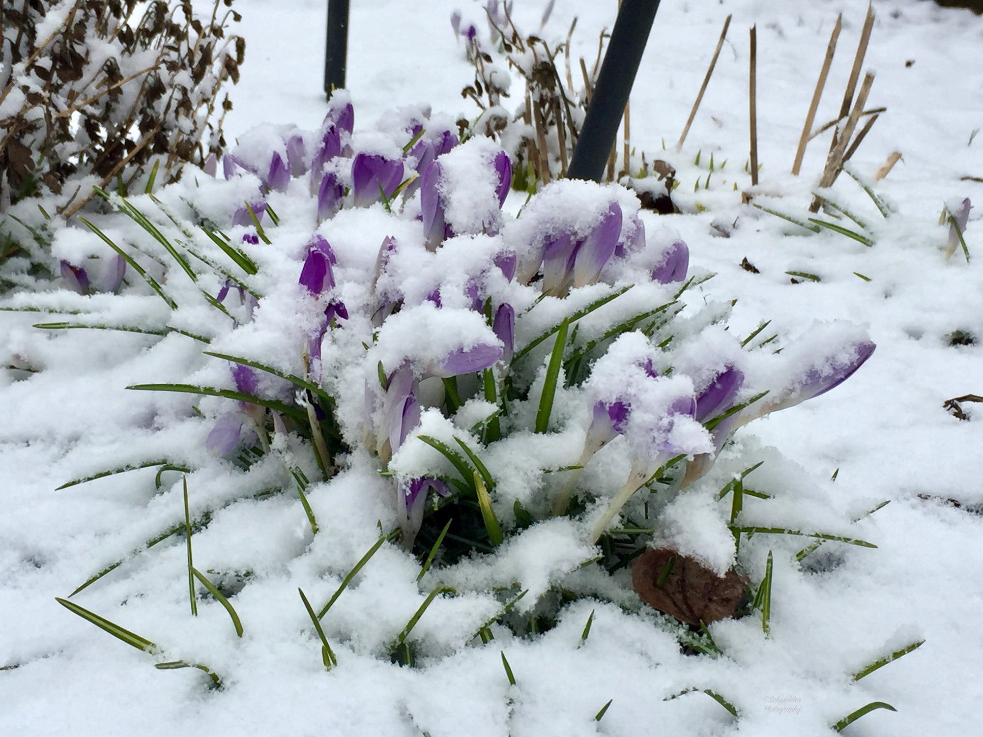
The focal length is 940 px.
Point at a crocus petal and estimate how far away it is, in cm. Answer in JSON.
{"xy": [431, 207], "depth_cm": 42.7}
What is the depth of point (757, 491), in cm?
43.1
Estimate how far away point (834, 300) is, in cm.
68.7
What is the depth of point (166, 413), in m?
0.49
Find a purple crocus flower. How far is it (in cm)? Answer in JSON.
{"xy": [398, 411], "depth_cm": 37.2}
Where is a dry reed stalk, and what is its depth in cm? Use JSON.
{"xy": [816, 95], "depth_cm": 85.9}
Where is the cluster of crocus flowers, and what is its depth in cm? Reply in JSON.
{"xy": [90, 284], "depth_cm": 59.1}
